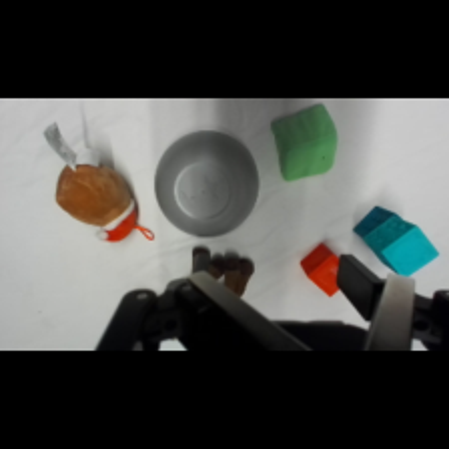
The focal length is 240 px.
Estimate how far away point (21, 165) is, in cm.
41.1
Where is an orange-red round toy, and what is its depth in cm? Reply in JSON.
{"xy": [93, 193], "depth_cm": 34.2}
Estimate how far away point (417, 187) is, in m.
0.41
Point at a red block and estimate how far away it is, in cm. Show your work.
Position in the image: (323, 269)
Endpoints: (314, 281), (338, 257)
Apparent size = sqrt((338 - 314)^2 + (281 - 257)^2) = 34 px
Physical size ≈ 5.6 cm
Depth = focal length * physical size / apparent size = 240 * 5.6 / 34 = 39.5 cm
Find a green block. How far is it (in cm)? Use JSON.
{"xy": [303, 143], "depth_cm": 35.8}
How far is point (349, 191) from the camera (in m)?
0.42
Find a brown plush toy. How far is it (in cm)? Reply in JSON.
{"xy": [223, 269], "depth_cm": 43.7}
